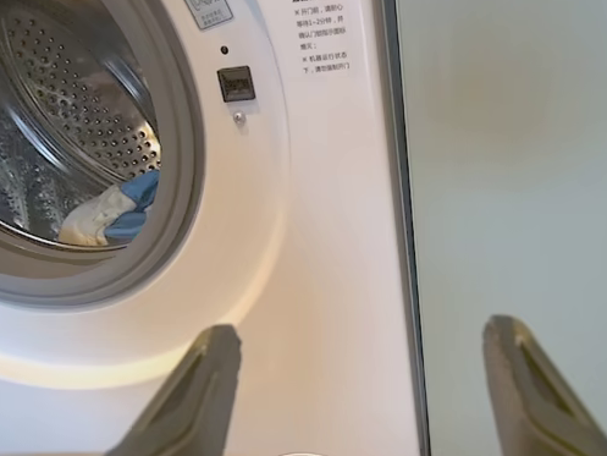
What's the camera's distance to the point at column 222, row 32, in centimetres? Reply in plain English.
The point at column 222, row 32 lies at roughly 39.1 cm from the camera.
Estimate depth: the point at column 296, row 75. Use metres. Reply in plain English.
The point at column 296, row 75 appears at a camera distance of 0.374 m.
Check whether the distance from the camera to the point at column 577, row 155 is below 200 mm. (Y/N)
N
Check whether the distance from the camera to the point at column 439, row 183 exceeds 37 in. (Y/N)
N
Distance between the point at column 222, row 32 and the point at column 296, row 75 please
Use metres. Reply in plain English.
The direct distance between the point at column 222, row 32 and the point at column 296, row 75 works out to 0.057 m.
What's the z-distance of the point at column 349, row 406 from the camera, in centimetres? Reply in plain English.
From the viewpoint of this photo, the point at column 349, row 406 is 50.0 cm away.
